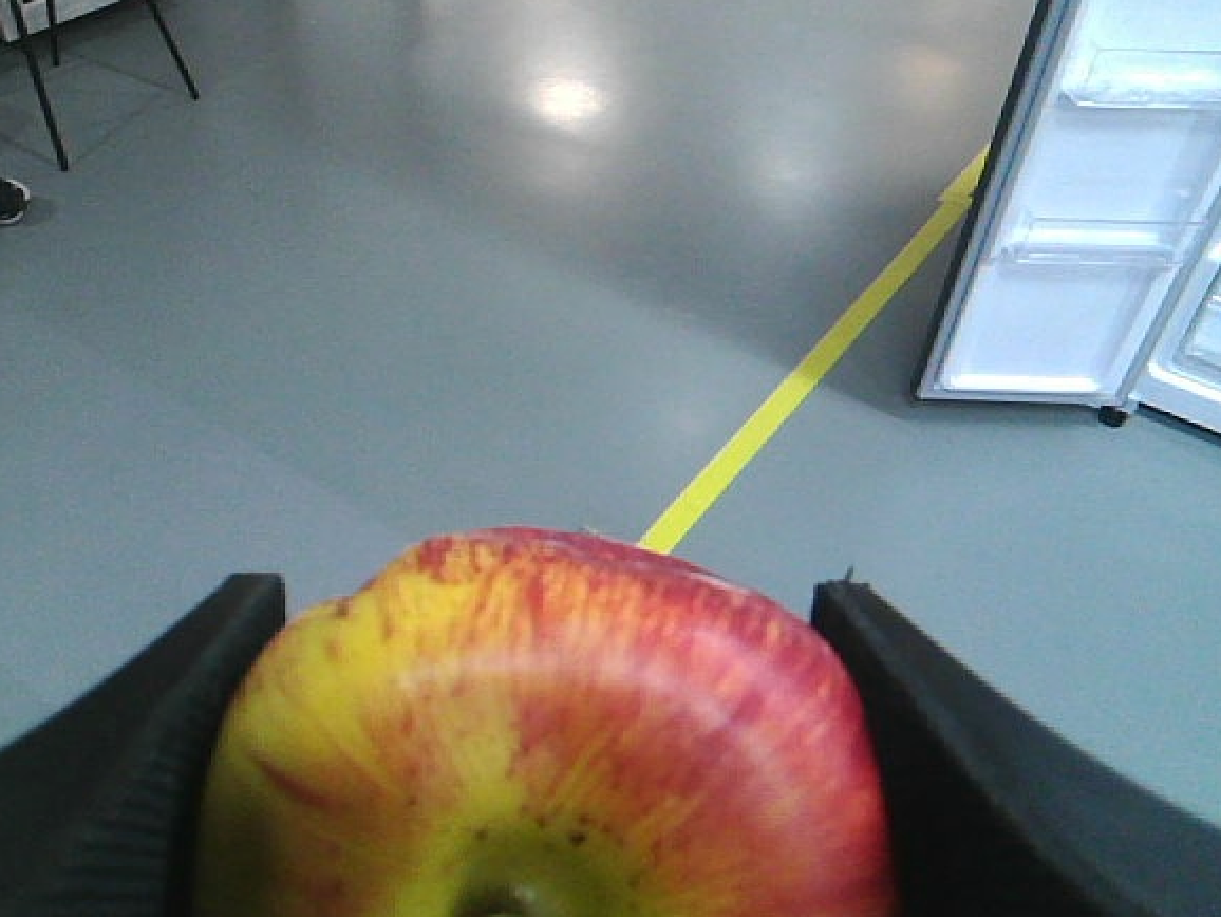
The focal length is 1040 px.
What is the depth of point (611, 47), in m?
3.15
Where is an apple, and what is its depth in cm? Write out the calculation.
Pixel: (543, 732)
Edges: (220, 731), (865, 731)
Size in pixels = 865 - 220 = 645 px
True size: about 6.0 cm
Depth = focal length * true size / size in pixels = 1040 * 6.0 / 645 = 9.7 cm
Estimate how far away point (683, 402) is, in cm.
195.5
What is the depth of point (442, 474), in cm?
180.6
